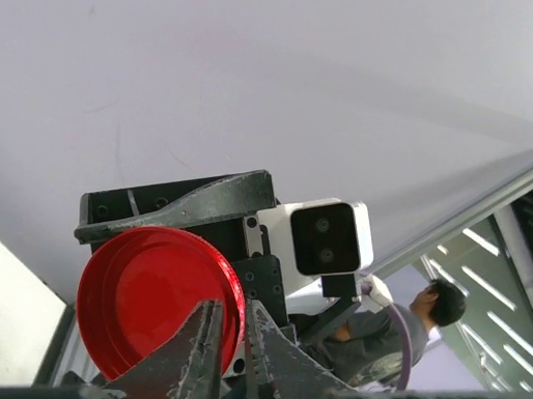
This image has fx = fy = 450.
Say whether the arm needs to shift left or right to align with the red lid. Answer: left
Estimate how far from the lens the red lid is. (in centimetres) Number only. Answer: 16.3
